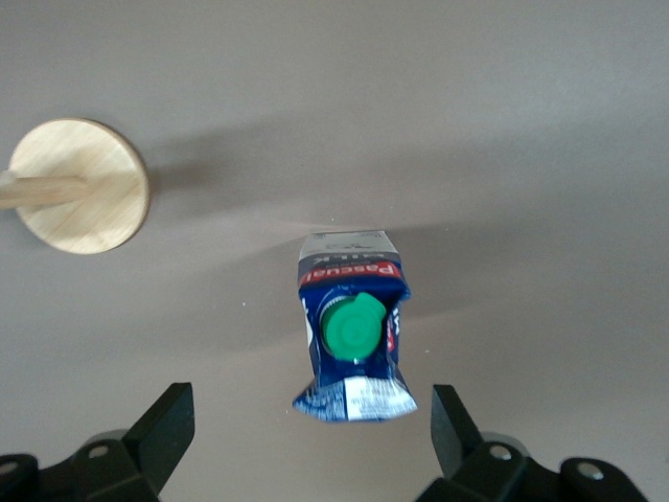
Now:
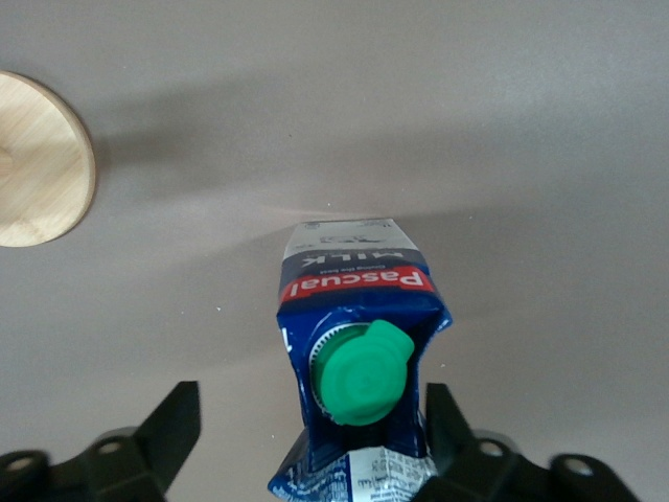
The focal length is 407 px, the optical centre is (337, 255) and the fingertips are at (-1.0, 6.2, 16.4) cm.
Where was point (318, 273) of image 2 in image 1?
[324, 267]
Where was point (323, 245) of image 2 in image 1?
[328, 250]
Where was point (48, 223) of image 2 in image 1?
[111, 235]
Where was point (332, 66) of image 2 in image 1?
[338, 109]
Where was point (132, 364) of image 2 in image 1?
[172, 349]
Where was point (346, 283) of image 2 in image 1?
[343, 273]
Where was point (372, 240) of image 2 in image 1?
[365, 246]
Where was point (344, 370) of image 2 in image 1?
[341, 324]
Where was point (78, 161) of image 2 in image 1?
[137, 187]
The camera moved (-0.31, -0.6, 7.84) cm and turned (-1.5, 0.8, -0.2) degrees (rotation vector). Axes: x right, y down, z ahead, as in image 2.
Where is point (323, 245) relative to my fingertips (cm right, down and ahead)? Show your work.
Same point in image 1: (328, 250)
Lens distortion: small
Without the rotation = (328, 250) rotated by (1.5, -0.8, 0.2) degrees = (322, 239)
Parallax in y = 239 − 245 = -6 px, too small to triangulate
Estimated depth ≈ 20.9 cm
Right of the camera = (x − centre x) × depth ÷ focal length = (323 − 337) × 20.9 ÷ 407 = -0.7 cm
Down from the camera = (y − centre y) × depth ÷ focal length = (245 − 255) × 20.9 ÷ 407 = -0.5 cm
Offset = (right, down, depth) − fingertips = (-0.7, -0.5, 20.9) − (-1.0, 6.2, 16.4) = (0.3, -6.7, 4.5) cm
Is that point where the fingertips would close? no
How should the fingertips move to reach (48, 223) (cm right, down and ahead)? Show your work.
Same point in image 1: (111, 235)
Lens distortion: small
Without the rotation = (111, 235) rotated by (1.5, -0.8, 0.2) degrees = (103, 223)
Parallax in x = 103 − 48 = 55 px
Pixels from centre = 103 − 337 = -234 px
Depth = (focal length × move right − pixels from centre × move ahead) ÷ parallax = (407 × (-0.31) − (-234) × 7.84) ÷ 55 = (-126.17 − (-1834.56)) ÷ 55 = 1708.39 ÷ 55 = 31.1 cm
Right of the camera ≈ -22.4 cm
Down from the camera ≈ -2.5 cm
Offset = (right, down, depth) − fingertips = (-22.4, -2.5, 31.1) − (-1.0, 6.2, 16.4) = (-21.4, -8.7, 14.7) cm
Is that point where the fingertips would close? no
